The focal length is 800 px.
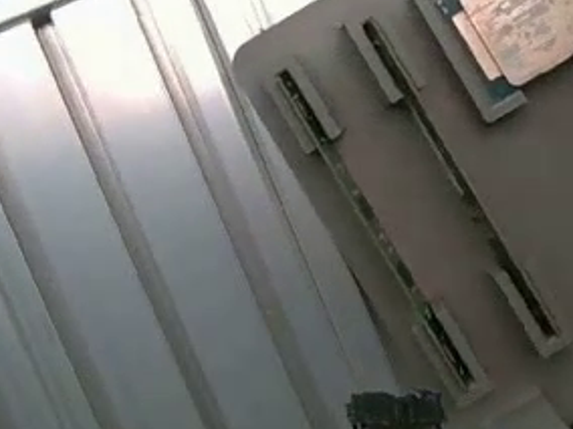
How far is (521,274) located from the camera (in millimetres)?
288

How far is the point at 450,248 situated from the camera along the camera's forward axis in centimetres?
31.0

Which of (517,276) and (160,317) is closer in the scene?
(517,276)

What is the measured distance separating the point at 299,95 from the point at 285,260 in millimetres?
70

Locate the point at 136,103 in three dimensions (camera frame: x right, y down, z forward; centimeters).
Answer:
(-5.9, -4.4, 31.8)

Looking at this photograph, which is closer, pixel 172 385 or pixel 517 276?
pixel 517 276

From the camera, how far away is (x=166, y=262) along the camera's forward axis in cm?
32.3

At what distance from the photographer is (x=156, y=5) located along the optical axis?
1.031 ft

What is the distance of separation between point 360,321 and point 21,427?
5.63 inches

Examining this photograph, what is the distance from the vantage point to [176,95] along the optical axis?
1.042 ft

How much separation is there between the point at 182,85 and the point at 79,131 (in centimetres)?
4.5

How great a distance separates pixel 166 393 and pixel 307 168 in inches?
4.21

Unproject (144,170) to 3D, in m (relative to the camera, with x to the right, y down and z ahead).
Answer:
(-0.056, -0.018, 0.320)

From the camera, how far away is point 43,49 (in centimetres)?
32.0

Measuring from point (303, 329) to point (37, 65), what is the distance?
14.9cm

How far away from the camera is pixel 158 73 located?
0.316 m

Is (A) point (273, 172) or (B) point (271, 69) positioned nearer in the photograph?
(B) point (271, 69)

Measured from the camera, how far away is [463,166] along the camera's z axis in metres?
0.306

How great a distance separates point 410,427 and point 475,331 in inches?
7.48

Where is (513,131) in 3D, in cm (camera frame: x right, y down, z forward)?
(8.9, -3.2, 30.4)

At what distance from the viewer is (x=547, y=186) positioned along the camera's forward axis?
0.306 metres
